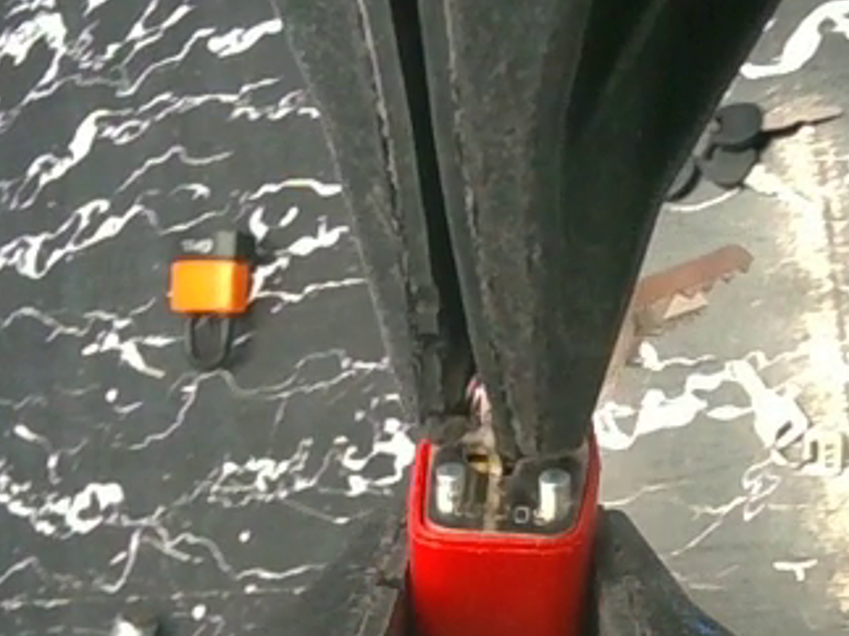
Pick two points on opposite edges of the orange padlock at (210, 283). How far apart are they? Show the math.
Actual size ≈ 6.9 cm
Opposite edges: (204, 366), (214, 235)
Size in the image = √((214 − 204)² + (366 − 235)²) = 131 px
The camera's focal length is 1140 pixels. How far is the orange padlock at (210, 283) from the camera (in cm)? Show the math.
Distance from the camera = focal length × actual size ÷ size in the image = 1140 × 6.9 ÷ 131 = 60.0 cm
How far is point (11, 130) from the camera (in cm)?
70.1
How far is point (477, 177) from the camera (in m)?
0.091
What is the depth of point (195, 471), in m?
0.603
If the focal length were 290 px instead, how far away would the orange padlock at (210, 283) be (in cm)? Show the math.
Distance from the camera = focal length × actual size ÷ size in the image = 290 × 6.9 ÷ 131 = 15.3 cm
